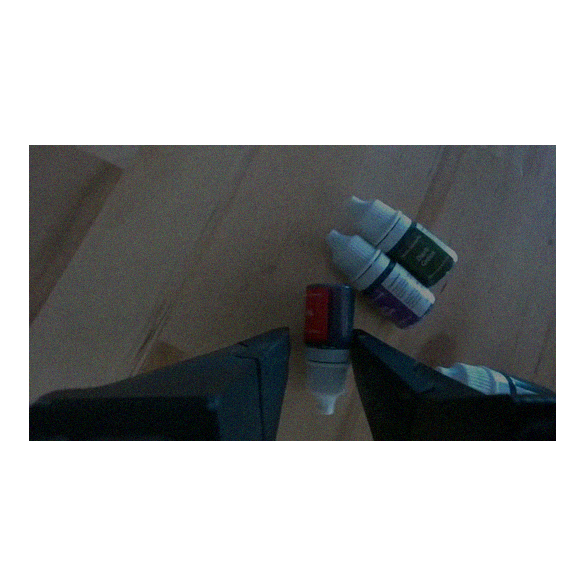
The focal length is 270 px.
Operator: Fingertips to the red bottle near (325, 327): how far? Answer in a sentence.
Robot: The Euclidean distance from the gripper fingertips to the red bottle near (325, 327) is 0.014 metres.
